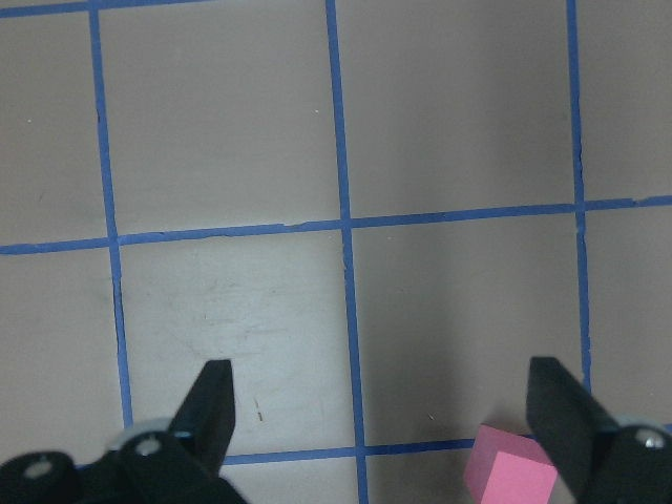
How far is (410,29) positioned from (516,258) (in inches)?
10.01

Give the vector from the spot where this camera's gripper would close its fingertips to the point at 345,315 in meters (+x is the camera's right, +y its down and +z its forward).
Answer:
(-0.010, 0.029, 0.346)

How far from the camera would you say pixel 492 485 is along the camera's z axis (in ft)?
1.478

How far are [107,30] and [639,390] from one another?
2.154 ft

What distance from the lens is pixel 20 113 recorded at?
49.5 cm

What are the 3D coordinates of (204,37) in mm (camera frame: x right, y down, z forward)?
(-140, -213, 491)

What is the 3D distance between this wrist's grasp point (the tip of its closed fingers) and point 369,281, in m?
0.345

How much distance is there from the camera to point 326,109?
49.4 cm

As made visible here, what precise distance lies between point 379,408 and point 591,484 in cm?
44.5

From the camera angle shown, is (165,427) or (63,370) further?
(63,370)

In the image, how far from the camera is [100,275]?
19.82 inches

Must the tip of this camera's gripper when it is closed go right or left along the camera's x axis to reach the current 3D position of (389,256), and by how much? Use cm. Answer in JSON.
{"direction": "right", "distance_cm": 3.4}

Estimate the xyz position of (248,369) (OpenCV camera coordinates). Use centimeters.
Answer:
(-10.0, 12.3, 50.9)

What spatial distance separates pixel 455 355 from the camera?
50.7 centimetres

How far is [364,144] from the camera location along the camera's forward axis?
0.496m

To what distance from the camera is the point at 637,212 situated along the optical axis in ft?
1.637

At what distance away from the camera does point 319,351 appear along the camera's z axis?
508 mm

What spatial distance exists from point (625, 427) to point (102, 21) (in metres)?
0.558

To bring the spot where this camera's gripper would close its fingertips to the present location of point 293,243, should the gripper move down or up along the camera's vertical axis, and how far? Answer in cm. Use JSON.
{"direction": "up", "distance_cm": 4.6}

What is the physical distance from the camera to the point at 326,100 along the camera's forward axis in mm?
494

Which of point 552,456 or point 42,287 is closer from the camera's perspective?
point 552,456

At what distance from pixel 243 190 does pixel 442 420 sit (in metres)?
0.314

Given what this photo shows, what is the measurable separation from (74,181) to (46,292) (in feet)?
0.388

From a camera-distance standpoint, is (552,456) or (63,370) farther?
(63,370)

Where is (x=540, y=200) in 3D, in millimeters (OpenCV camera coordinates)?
(199, -51, 498)
